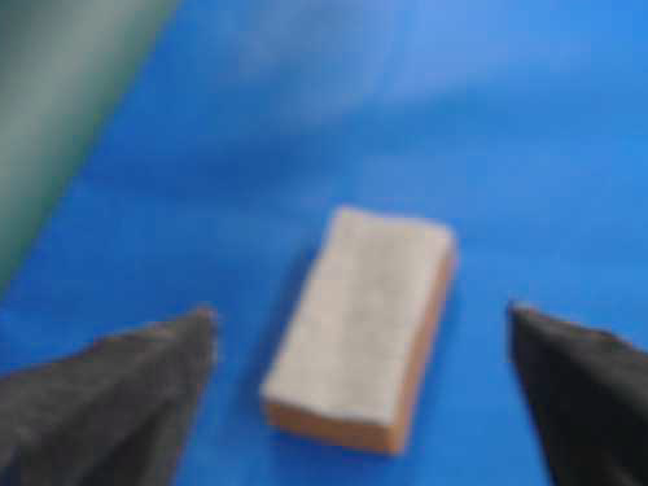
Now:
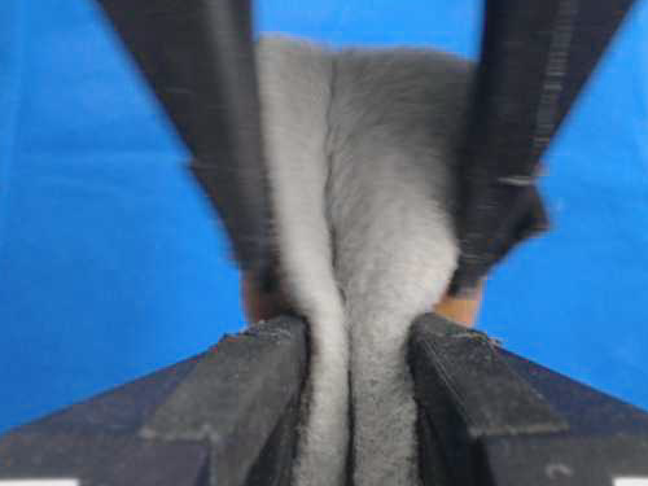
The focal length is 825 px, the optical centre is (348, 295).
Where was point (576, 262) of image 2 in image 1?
out of view
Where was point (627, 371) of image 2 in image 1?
out of view
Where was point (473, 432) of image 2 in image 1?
on the gripper
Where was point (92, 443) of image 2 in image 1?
on the gripper
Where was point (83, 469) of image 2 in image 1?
on the gripper
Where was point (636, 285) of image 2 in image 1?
out of view
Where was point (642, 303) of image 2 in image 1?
out of view
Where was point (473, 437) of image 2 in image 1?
on the gripper
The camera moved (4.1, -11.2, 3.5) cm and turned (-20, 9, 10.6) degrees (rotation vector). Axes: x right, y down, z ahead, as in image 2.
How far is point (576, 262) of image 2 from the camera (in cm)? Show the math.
In image 1: out of view, so can't triangulate
Estimated depth ≈ 31.4 cm
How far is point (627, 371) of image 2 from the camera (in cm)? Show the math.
In image 1: out of view, so can't triangulate
Estimated depth ≈ 30.1 cm
